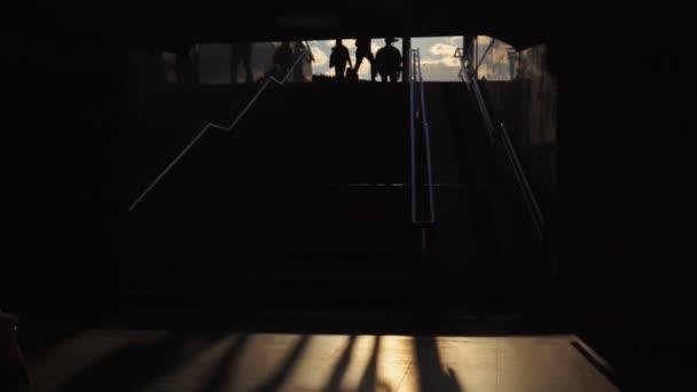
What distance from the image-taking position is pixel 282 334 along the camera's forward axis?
4633 millimetres

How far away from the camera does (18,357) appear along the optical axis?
3.36 metres

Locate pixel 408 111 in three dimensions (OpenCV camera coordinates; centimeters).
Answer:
(95, -133, 984)

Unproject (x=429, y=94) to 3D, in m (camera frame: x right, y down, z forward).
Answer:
(1.45, -1.82, 11.16)

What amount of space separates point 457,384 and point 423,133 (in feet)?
15.8

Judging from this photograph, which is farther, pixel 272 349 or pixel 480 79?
pixel 480 79

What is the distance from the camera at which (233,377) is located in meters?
3.56

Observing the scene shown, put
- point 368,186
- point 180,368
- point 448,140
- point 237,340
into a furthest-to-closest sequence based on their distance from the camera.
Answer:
point 448,140, point 368,186, point 237,340, point 180,368

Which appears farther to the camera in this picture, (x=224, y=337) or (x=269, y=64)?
(x=269, y=64)

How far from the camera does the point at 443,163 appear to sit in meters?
8.53

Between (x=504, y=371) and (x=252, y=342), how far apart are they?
1738 mm

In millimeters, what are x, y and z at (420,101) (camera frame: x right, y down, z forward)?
(1076, -1420, 9352)

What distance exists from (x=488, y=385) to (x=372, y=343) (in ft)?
3.57

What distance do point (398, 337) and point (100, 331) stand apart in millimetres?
2229

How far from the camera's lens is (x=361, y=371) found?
3682 mm

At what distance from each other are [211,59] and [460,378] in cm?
810

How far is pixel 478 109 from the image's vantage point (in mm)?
10438

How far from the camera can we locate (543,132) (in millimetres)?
6750

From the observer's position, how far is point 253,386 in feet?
11.2

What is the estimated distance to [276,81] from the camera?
37.0 feet

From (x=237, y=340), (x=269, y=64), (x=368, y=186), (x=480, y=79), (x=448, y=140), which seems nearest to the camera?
(x=237, y=340)

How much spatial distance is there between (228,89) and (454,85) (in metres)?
4.26

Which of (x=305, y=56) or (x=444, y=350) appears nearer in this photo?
(x=444, y=350)
